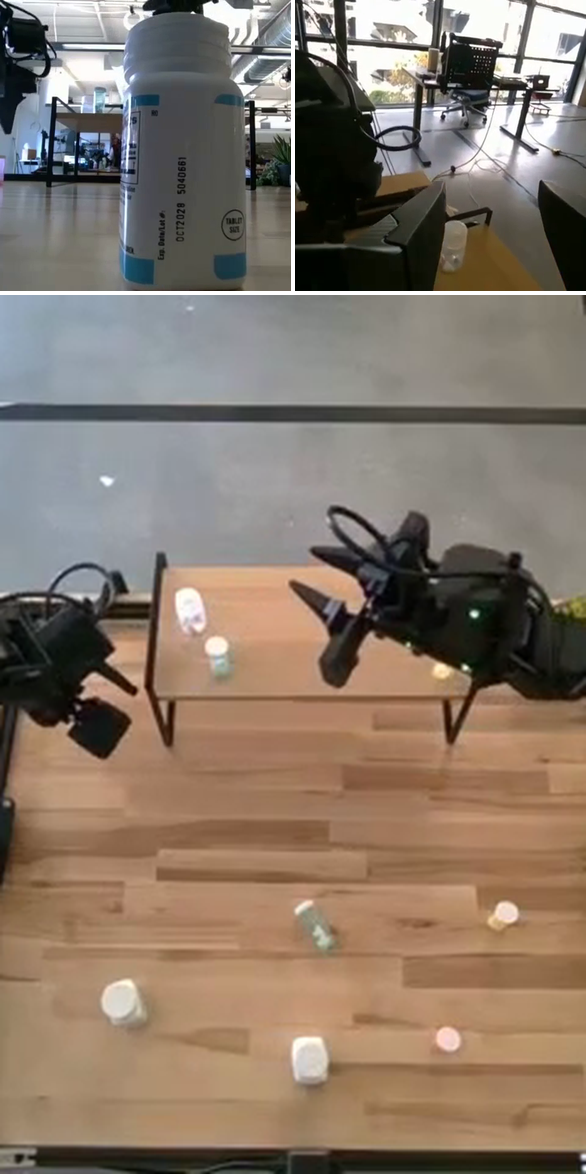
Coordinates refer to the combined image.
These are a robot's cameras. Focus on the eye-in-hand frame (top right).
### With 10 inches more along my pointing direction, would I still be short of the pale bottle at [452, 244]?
Nope.

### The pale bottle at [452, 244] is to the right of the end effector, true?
Nope.

